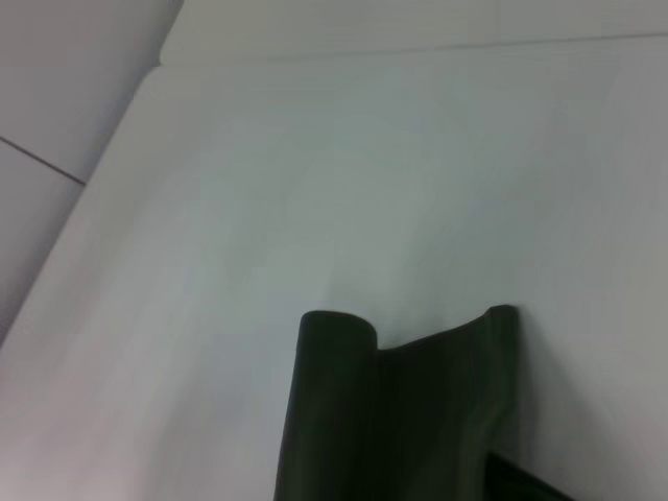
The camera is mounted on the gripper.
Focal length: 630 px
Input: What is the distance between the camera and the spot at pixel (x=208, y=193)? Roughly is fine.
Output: Roughly 0.56 metres from the viewpoint.
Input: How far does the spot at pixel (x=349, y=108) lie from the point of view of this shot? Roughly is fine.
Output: It's 0.49 metres away.
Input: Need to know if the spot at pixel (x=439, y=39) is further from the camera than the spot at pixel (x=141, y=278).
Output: No
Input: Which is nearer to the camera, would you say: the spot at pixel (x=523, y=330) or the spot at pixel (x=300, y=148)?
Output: Pretty sure it's the spot at pixel (x=523, y=330).
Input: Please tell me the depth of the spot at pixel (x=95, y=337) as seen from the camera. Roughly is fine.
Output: It's 0.57 metres away.
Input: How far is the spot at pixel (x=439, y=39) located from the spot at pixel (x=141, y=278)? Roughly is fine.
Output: The distance is about 0.33 metres.
